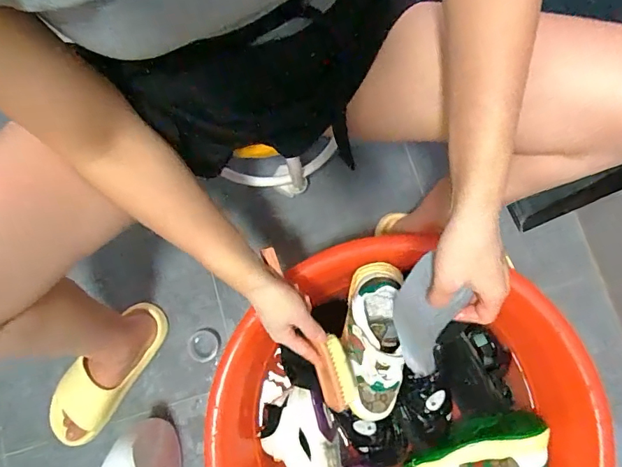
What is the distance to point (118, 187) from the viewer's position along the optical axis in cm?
42.5

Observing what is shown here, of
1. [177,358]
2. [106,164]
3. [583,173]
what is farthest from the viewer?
[177,358]

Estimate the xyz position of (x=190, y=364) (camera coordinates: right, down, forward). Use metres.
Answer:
(-0.201, 0.218, 0.760)

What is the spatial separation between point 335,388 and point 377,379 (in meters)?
0.074

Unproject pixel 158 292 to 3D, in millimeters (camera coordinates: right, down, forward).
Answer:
(-262, 101, 782)

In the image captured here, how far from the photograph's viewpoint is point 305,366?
0.679 m

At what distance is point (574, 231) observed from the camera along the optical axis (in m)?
0.809

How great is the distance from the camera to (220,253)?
1.581 feet

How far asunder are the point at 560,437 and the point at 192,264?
0.613 meters

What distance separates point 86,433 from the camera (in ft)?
2.390

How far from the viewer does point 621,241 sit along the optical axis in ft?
2.349

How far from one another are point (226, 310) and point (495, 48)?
586mm

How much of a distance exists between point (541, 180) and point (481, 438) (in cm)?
37.2

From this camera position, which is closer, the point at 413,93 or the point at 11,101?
the point at 11,101

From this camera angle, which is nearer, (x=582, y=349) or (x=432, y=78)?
(x=432, y=78)

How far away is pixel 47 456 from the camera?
0.766 metres

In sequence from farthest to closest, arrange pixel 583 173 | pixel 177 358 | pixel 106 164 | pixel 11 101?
pixel 177 358
pixel 583 173
pixel 106 164
pixel 11 101

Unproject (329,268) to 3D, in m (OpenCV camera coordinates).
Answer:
(0.027, 0.050, 0.662)

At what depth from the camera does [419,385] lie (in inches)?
25.55

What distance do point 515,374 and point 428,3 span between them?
53.7 cm

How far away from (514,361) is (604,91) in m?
0.443

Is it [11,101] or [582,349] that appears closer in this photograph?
[11,101]

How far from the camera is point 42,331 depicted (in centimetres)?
46.8
